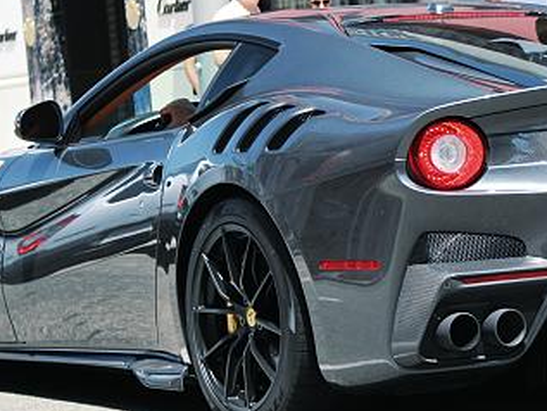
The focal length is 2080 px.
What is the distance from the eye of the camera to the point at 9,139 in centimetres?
2545

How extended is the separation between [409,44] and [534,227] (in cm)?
104

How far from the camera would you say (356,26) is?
22.5ft

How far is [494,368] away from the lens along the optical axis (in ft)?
19.4

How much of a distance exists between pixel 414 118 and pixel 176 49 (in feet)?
5.88

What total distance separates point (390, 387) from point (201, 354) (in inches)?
36.5

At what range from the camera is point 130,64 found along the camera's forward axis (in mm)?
7669

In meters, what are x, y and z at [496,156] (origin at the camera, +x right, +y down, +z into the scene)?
(0.62, -0.14, 5.81)

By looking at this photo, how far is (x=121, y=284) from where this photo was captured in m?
7.13

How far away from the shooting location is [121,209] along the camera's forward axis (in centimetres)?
711

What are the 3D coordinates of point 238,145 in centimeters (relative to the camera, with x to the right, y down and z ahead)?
(-11, -19, 649)

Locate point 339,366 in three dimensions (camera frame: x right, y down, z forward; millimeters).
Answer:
(192, 472, 6068)

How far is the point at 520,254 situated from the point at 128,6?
17049 mm

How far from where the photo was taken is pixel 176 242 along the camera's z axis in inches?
267

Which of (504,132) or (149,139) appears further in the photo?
(149,139)

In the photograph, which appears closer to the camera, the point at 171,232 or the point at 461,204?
the point at 461,204

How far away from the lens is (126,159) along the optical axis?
715 cm

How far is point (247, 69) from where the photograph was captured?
6930 mm

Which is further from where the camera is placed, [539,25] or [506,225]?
[539,25]

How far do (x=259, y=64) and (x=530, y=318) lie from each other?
1533mm

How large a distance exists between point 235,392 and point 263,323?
1.13 feet
